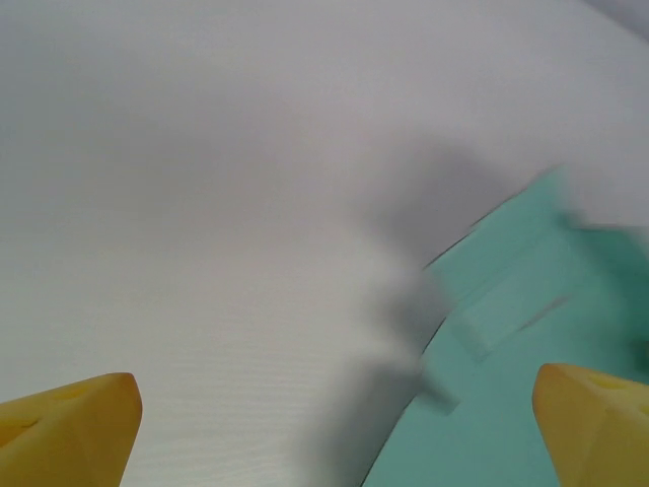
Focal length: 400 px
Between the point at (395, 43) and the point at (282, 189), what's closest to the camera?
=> Between the point at (395, 43) and the point at (282, 189), the lens is nearest to the point at (282, 189).
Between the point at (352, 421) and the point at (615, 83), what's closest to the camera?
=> Between the point at (352, 421) and the point at (615, 83), the lens is nearest to the point at (352, 421).
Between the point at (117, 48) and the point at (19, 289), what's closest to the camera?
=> Between the point at (117, 48) and the point at (19, 289), the lens is nearest to the point at (19, 289).
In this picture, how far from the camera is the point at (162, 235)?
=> The point at (162, 235) appears at a camera distance of 0.222 m.
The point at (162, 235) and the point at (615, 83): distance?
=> From the point at (162, 235) to the point at (615, 83) it is 0.613 m.
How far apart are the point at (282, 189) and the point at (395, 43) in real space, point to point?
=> In the real scene, the point at (282, 189) and the point at (395, 43) are separated by 0.182 m, point to point.
